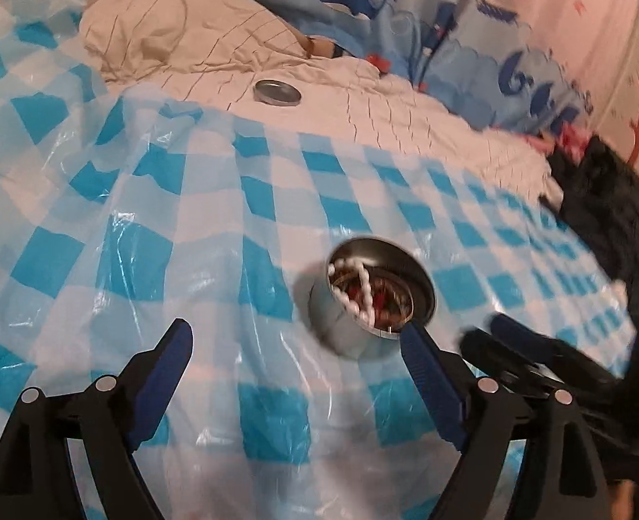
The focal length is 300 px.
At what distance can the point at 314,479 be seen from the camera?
15.6 centimetres

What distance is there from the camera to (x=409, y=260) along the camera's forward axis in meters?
0.26

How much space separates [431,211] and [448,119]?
0.56 meters

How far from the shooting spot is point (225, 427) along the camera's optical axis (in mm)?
160

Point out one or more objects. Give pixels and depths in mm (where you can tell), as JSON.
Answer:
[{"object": "round metal lid", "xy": [278, 93], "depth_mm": 537}, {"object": "white beads", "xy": [355, 291]}]

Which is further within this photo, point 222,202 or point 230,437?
point 222,202

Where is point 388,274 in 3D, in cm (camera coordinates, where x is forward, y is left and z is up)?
(25.4, -6.0, -1.3)

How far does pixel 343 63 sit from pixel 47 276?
87.6 centimetres

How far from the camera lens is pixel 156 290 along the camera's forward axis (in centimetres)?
18.0

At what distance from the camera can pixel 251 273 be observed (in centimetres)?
21.2

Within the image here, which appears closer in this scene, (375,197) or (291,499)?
(291,499)

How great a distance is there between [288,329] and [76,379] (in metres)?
0.15

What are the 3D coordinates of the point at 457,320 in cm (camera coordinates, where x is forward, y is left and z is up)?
(27.2, -13.8, -6.1)

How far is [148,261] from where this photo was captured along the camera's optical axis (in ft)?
0.60

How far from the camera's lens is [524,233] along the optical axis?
1.541 ft

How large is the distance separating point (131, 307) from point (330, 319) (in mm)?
142

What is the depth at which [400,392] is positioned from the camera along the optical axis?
216 mm

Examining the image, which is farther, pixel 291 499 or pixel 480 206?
pixel 480 206
